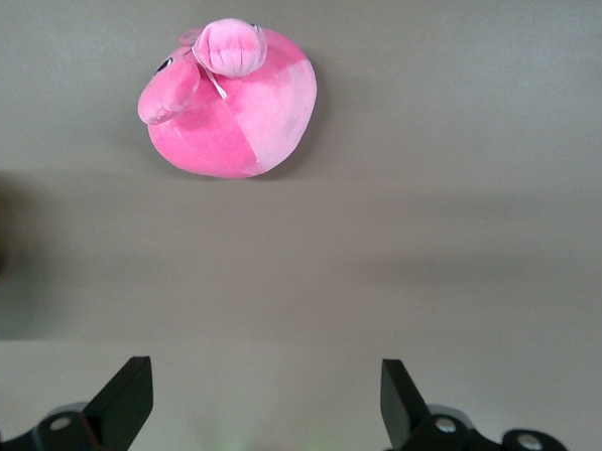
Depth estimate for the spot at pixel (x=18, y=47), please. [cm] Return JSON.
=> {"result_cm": 46.7}
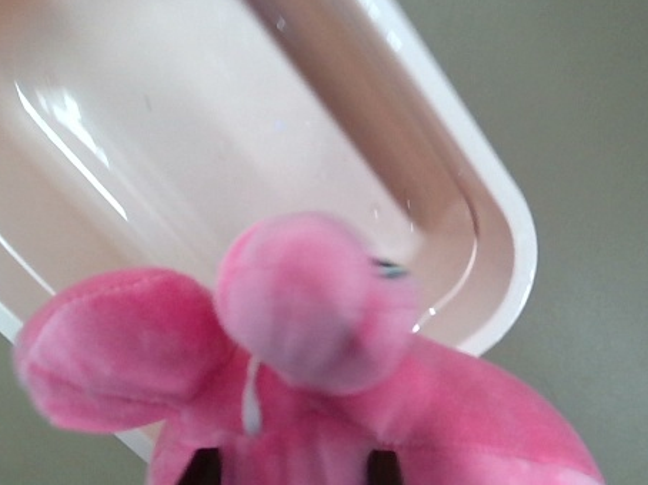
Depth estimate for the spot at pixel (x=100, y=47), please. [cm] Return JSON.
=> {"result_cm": 37.3}
